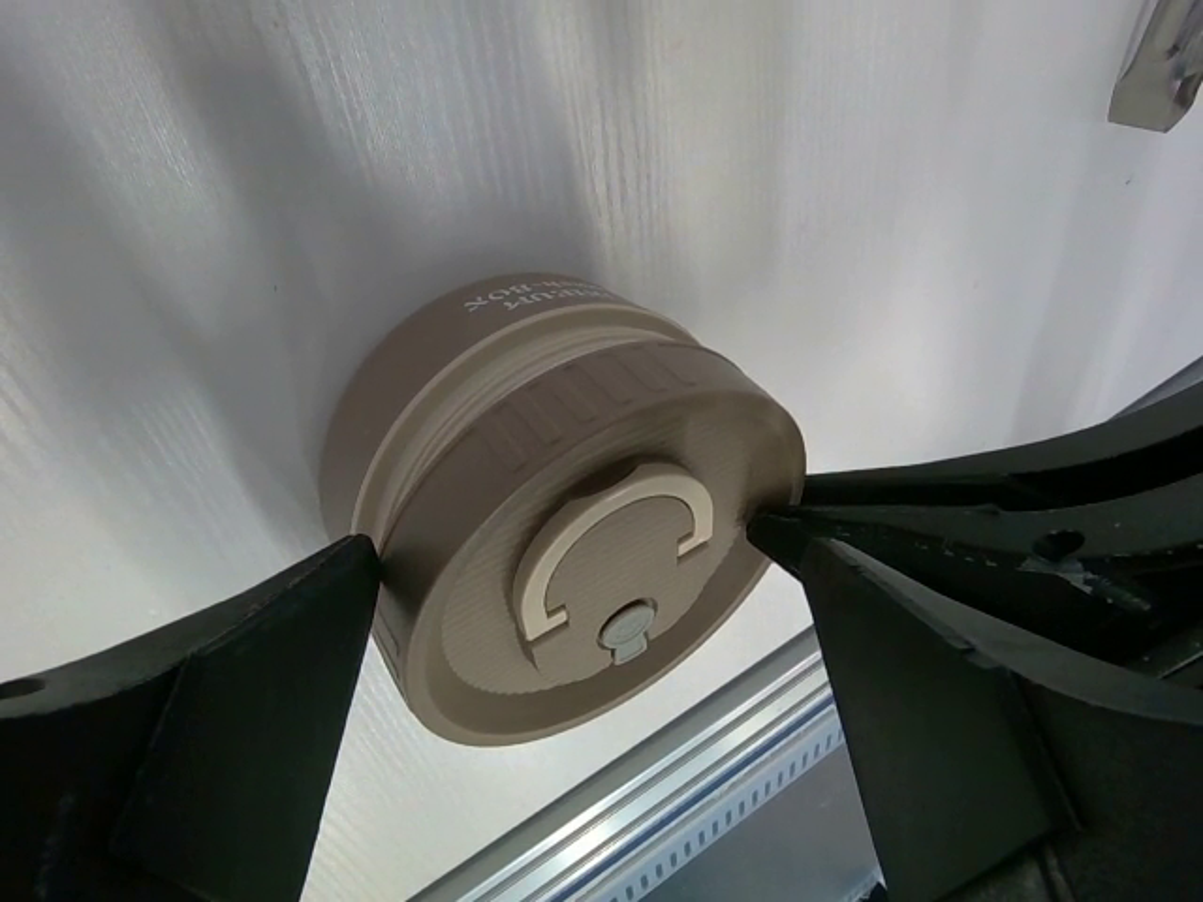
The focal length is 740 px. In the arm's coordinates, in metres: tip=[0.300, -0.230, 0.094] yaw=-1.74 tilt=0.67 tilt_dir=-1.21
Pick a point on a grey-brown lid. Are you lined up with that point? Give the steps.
Grey-brown lid: at (553, 465)
Going straight down, the gripper lands at: (574, 532)
Error right in the image ~ -0.005 m
Error up in the image ~ 0.019 m
Image right, in the arm's axes = (cos(yaw), sin(yaw)) = (cos(-1.74), sin(-1.74)) = (-0.168, -0.986)
Image up, in the arm's axes = (-sin(yaw), cos(yaw)) = (0.986, -0.168)
Move = error right * image right + error up * image up = -0.005 * (-0.168, -0.986) + 0.019 * (0.986, -0.168) = (0.020, 0.002) m
New position = tip + move = (0.300, -0.230) + (0.020, 0.002) = (0.320, -0.228) m
Distance to move = sqrt(0.020**2 + 0.002**2) = 0.02010 m
Lined up (within 0.02 m)? 0.02010 >= 0.02, so no
